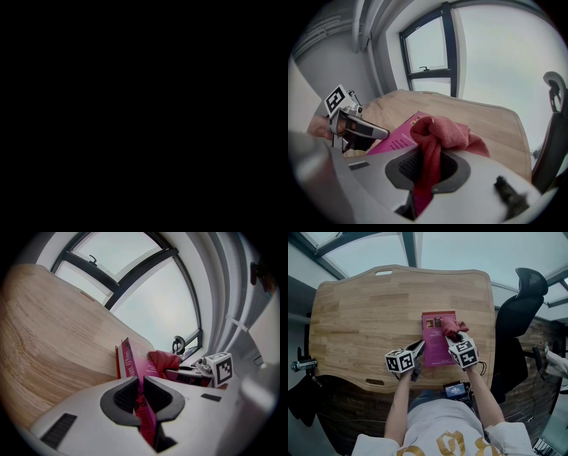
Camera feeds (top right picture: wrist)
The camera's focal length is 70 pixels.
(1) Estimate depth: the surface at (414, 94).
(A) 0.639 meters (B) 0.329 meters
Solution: A
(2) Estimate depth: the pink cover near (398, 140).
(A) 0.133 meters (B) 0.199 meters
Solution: A
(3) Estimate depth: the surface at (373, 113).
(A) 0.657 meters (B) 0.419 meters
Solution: B
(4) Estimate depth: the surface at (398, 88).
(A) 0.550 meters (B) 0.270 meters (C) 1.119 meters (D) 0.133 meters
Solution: C
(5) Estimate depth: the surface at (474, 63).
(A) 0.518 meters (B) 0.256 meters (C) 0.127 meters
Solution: A
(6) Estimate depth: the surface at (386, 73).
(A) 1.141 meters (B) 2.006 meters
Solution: A
